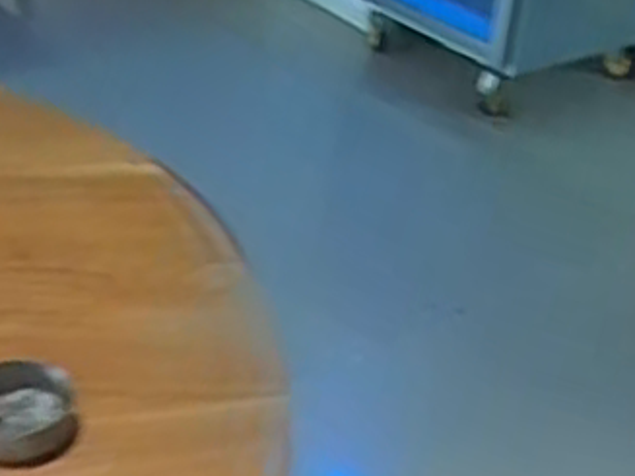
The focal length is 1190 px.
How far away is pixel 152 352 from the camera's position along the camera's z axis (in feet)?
2.89

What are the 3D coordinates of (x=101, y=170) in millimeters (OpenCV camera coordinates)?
(-197, -62, 1075)

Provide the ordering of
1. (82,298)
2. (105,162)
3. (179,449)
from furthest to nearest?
(105,162)
(82,298)
(179,449)

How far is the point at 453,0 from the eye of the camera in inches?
100.57

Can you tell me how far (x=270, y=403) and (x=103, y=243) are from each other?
0.23 meters

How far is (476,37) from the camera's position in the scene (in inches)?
105.11

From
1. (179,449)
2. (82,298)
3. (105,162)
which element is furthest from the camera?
(105,162)

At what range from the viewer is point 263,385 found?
87.4 centimetres

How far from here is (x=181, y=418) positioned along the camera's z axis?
2.735 feet

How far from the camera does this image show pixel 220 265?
1006 millimetres

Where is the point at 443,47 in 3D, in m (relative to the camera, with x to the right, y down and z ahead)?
(0.288, -0.435, 2.722)

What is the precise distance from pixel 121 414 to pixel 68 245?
0.20 m

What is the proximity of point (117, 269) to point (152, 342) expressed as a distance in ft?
0.37

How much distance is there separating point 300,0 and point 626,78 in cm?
77.3

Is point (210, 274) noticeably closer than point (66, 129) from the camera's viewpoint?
Yes

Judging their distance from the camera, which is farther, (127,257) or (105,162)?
(105,162)

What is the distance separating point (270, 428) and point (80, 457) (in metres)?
0.13

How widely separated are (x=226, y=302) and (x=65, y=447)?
185mm

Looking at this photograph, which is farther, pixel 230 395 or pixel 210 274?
pixel 210 274

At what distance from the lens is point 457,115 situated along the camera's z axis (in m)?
2.59

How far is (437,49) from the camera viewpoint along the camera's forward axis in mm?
2738

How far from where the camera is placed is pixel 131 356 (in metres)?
0.87

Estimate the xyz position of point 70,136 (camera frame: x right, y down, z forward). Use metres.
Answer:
(-0.237, -0.097, 1.132)
